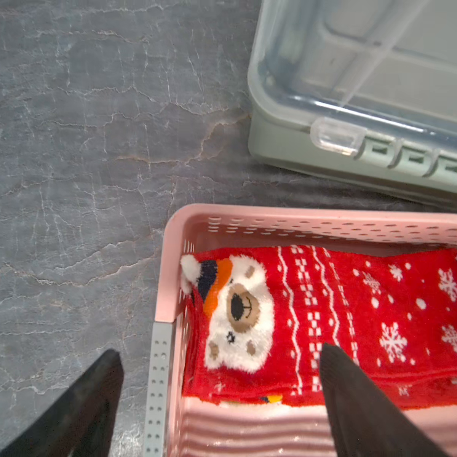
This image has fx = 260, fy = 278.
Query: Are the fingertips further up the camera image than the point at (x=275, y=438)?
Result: Yes.
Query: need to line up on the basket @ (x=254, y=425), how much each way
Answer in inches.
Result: Right 1.2 inches, down 5.9 inches.
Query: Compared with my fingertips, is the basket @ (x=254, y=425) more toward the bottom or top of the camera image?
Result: Bottom.
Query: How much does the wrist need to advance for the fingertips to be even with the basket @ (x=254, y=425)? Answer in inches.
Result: 2.2 inches.
